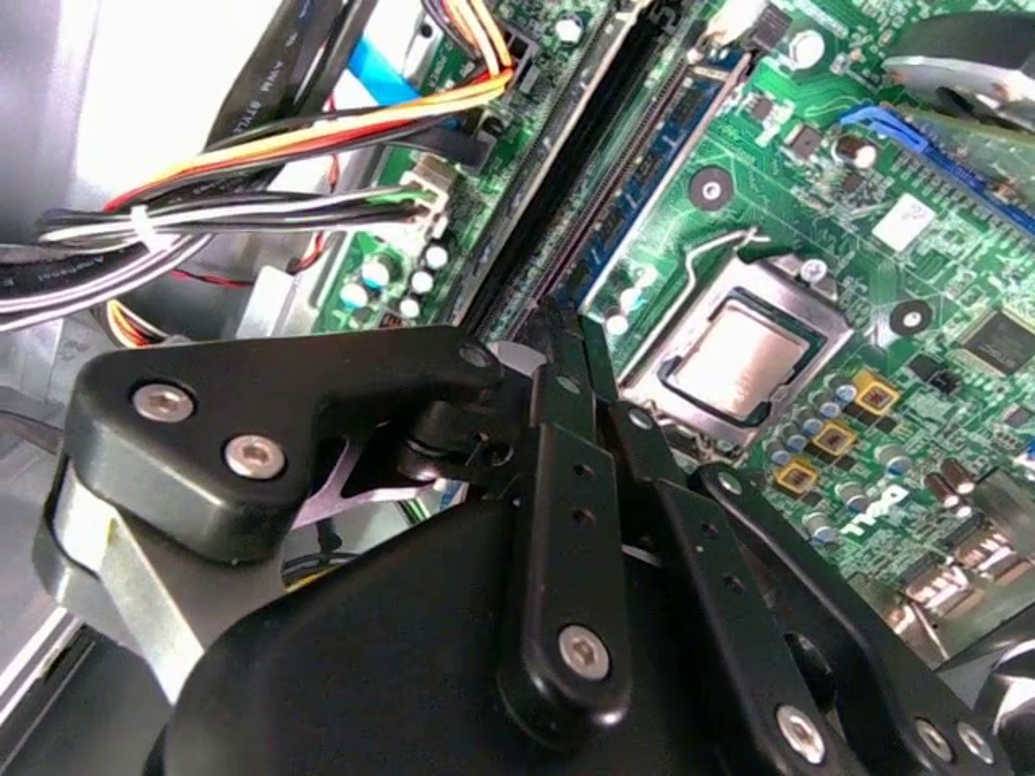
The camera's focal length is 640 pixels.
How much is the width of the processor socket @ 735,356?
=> 57 mm
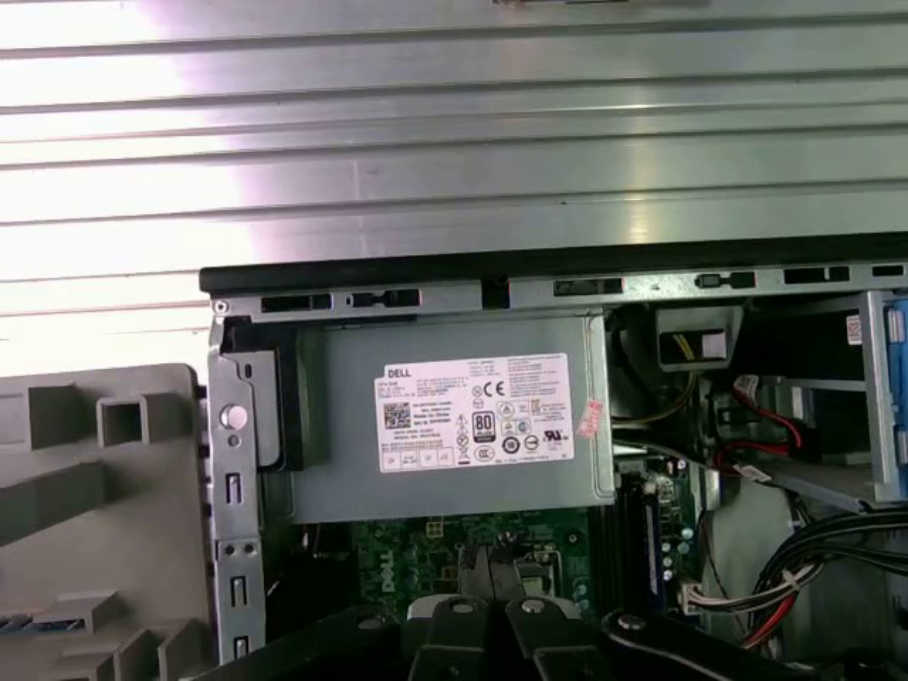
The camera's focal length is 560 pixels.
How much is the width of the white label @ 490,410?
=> 42 mm
